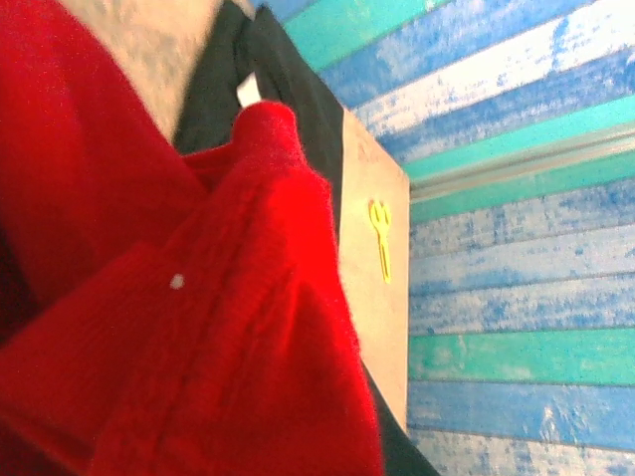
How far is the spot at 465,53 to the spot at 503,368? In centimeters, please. Roughly 49.3 centimeters
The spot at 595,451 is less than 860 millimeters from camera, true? Yes
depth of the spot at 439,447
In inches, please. Roughly 25.2 inches
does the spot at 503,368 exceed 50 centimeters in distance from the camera Yes
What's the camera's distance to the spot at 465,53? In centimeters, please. Roughly 55.2 centimeters
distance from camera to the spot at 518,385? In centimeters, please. Roughly 60.6 centimeters
